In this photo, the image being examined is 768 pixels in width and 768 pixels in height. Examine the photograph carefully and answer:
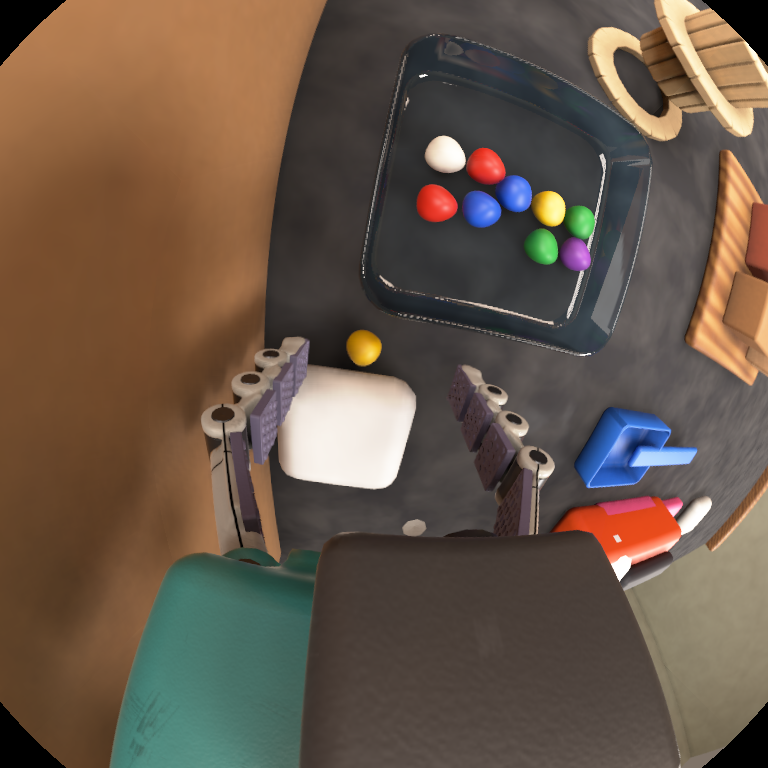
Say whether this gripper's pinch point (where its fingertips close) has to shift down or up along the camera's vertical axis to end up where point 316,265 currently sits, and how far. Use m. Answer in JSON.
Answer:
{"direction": "up", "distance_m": 0.069}

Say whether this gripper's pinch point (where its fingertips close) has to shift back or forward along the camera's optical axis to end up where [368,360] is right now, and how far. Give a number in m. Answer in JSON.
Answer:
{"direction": "forward", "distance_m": 0.025}

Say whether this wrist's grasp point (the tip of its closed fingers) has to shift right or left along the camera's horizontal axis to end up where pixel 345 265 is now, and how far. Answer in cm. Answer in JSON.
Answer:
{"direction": "left", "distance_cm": 2.1}

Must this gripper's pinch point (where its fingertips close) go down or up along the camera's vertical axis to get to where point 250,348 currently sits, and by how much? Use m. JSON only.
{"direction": "up", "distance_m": 0.019}

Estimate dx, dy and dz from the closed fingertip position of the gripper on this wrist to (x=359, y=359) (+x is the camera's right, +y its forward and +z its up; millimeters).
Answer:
(-13, 23, 13)

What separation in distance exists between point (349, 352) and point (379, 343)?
1.9 centimetres

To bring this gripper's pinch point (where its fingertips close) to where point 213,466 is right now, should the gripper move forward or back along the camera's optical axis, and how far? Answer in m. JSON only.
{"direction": "back", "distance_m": 0.074}

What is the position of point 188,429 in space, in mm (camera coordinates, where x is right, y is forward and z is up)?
(-74, 96, -17)

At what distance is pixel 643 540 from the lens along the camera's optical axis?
0.753ft

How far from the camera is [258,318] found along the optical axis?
0.529 ft

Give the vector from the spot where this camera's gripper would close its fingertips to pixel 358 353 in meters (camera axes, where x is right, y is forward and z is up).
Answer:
(-0.014, 0.021, 0.016)

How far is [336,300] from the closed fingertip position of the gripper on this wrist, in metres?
0.062

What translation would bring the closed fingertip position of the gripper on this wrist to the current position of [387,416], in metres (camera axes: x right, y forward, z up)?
(0.003, 0.025, -0.020)

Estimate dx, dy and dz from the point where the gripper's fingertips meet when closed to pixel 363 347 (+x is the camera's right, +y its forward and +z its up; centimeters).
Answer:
(-1.1, 2.0, 2.0)

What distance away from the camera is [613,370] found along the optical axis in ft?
0.667

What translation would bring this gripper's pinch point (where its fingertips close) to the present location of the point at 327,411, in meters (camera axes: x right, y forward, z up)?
(-0.032, 0.022, -0.017)

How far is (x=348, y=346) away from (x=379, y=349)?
0.060ft

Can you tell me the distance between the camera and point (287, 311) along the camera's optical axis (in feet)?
0.581

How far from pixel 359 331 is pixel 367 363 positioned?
0.020 metres

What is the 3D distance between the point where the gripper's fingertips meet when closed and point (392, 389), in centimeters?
2.7
